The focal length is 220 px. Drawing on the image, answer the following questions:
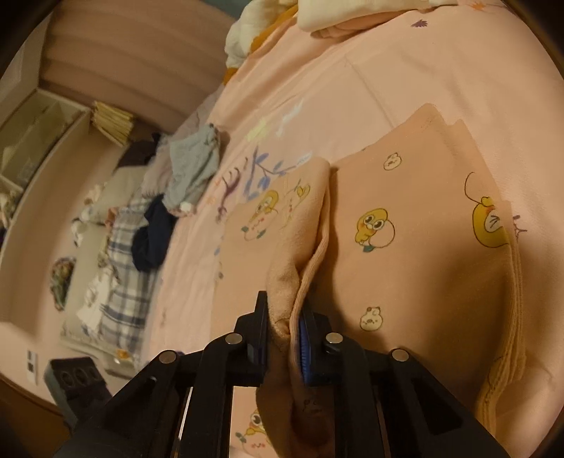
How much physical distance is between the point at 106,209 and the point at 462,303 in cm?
143.7

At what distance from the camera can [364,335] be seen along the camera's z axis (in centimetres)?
9.3

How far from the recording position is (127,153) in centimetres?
116.6

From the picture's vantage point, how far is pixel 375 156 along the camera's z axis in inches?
5.10

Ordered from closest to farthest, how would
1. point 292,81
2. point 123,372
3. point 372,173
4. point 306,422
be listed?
point 306,422, point 372,173, point 292,81, point 123,372

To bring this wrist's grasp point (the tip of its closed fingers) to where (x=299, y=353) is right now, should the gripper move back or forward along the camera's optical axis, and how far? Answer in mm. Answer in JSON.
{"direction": "back", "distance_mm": 40}

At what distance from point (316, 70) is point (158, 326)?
69.2 centimetres

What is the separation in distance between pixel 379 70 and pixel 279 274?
24.1 centimetres

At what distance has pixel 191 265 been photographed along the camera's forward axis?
39.7cm

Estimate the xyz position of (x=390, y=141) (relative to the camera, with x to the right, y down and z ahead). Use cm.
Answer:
(7.4, -6.8, 12.2)

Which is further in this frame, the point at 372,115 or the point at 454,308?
the point at 372,115

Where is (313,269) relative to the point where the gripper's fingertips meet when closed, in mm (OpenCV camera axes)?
(17, -21, -11)

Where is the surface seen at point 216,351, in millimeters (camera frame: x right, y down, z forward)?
(-24, 41, 72)

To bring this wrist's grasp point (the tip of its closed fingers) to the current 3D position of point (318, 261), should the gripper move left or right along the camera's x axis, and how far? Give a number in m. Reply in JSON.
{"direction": "right", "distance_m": 0.020}

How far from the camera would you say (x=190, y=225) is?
523 millimetres

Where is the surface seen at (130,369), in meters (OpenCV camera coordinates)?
(-0.619, 0.523, 0.620)

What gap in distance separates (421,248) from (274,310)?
0.07 metres

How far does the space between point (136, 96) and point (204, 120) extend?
720 millimetres

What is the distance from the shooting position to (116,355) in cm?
61.6

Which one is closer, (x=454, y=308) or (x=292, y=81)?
(x=454, y=308)

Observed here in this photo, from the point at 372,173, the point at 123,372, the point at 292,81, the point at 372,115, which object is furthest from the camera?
the point at 123,372

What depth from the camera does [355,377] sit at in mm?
61

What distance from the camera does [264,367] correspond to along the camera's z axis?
71mm

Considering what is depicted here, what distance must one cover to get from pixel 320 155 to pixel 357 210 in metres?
0.10

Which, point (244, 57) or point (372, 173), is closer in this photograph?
point (372, 173)

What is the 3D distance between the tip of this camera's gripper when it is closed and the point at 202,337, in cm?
19.1

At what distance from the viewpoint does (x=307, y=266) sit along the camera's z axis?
119 millimetres
